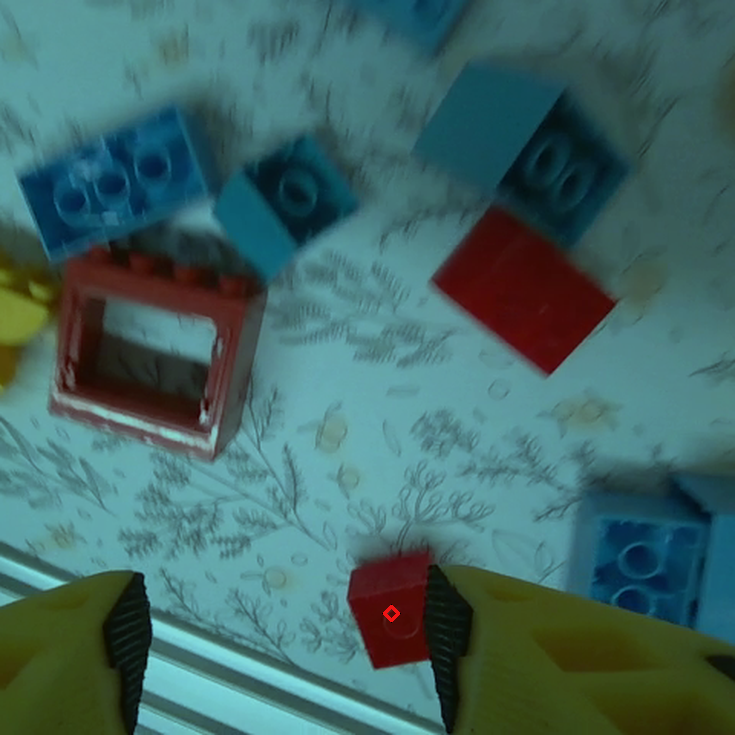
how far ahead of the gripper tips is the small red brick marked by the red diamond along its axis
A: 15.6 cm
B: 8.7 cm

B: 8.7 cm

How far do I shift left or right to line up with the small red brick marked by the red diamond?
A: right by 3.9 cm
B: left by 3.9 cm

A: right by 3.9 cm

